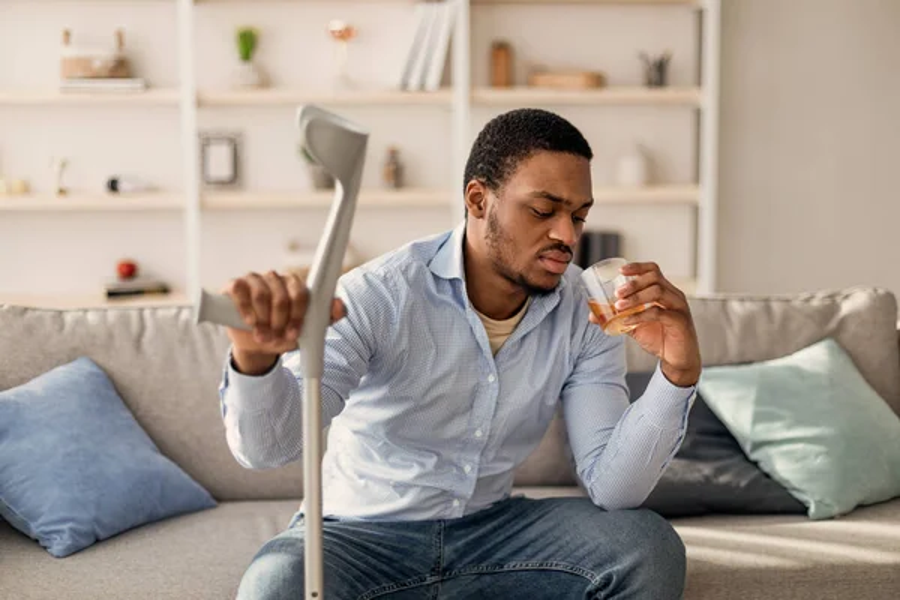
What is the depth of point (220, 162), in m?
4.953
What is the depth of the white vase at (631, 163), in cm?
508.6
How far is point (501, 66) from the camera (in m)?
4.973
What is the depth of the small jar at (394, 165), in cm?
497.7
